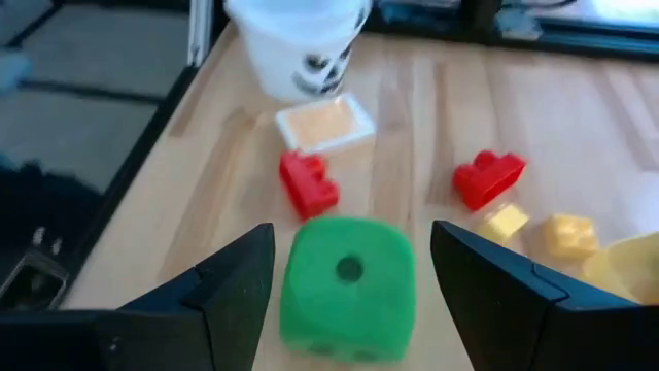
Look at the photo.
If this photo were rotated 90 degrees counterclockwise, would the green die at pixel column 348, row 294 be below or above the yellow block at pixel column 507, row 221?
Answer: below
From the camera's view, which side of the green die at pixel column 348, row 294 should you push, left or right, to slide it away from the yellow block at pixel column 507, row 221?
Answer: right
